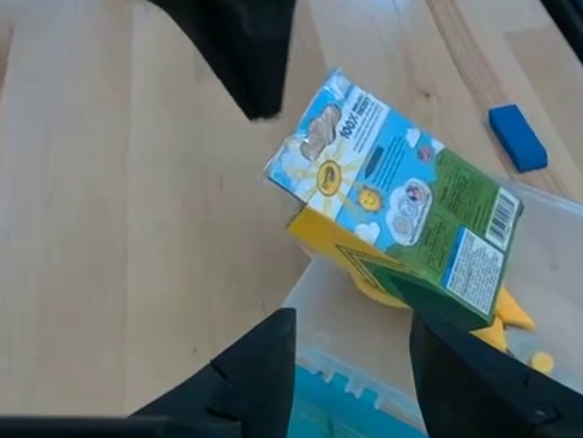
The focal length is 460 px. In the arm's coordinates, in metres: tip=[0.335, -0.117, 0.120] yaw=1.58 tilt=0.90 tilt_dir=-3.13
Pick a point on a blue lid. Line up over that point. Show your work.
Blue lid: pixel (338, 410)
Spot straight below the gripper: (336, 430)
Error right in the picture: about 0.001 m
Error up in the picture: about 0.007 m
Picture right, in the arm's axes = (cos(yaw), sin(yaw)) = (cos(1.58), sin(1.58)) = (-0.009, 1.000)
Picture up, in the arm's axes = (-sin(yaw), cos(yaw)) = (-1.000, -0.009)
Move = error right * picture right + error up * picture up = 0.001 * (-0.009, 1.000) + 0.007 * (-1.000, -0.009) = (-0.007, 0.001) m
Goal = tip + move = (0.335, -0.117) + (-0.007, 0.001) = (0.328, -0.116) m
Distance to move = sqrt((-0.007)^2 + 0.001^2) = 0.007 m
Lined up already (within 0.02 m)? 0.007 < 0.02, so yes
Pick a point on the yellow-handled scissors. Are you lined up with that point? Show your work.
Yellow-handled scissors: pixel (510, 318)
Spot straight below the gripper: (336, 430)
Error right in the picture: about 0.089 m
Error up in the picture: about 0.052 m
Picture right, in the arm's axes = (cos(yaw), sin(yaw)) = (cos(1.58), sin(1.58)) = (-0.009, 1.000)
Picture up, in the arm's axes = (-sin(yaw), cos(yaw)) = (-1.000, -0.009)
Move = error right * picture right + error up * picture up = 0.089 * (-0.009, 1.000) + 0.052 * (-1.000, -0.009) = (-0.053, 0.089) m
Goal = tip + move = (0.335, -0.117) + (-0.053, 0.089) = (0.282, -0.028) m
Distance to move = sqrt((-0.053)^2 + 0.089^2) = 0.104 m
Lined up (within 0.02 m)? 0.104 >= 0.02, so no
